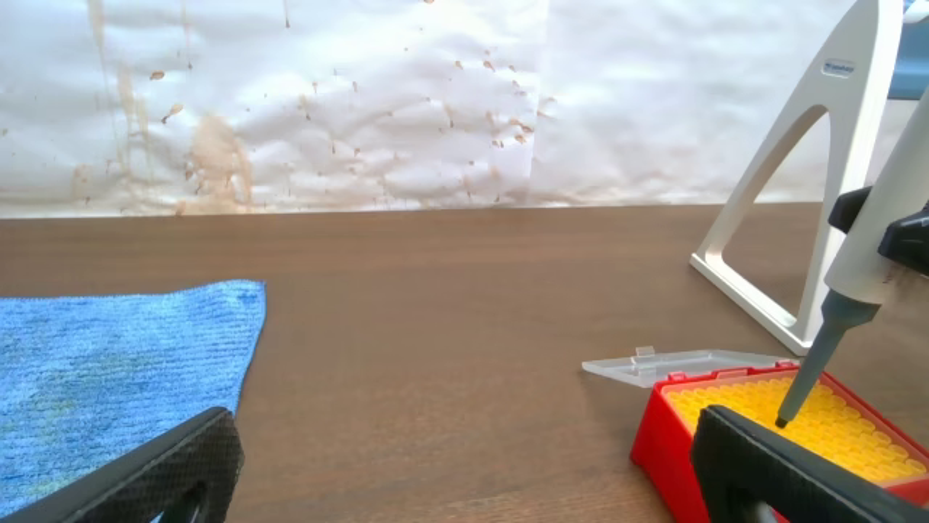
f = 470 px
A hand reaching in from which edge of the photo is more likely to knock the tip box at (813,424), left or right? right
After spinning the image half a turn, is the pipette at (860,240) on the left-hand side? yes
Compared with the spot now at the image centre, does the tip box at (813,424) slip out of the picture earlier or later when the camera turns left? earlier
In photo terms, if a rope tied to the pipette at (860,240) is pulled leftwards, does the pipette at (860,240) move away from the centre or toward the centre? toward the centre
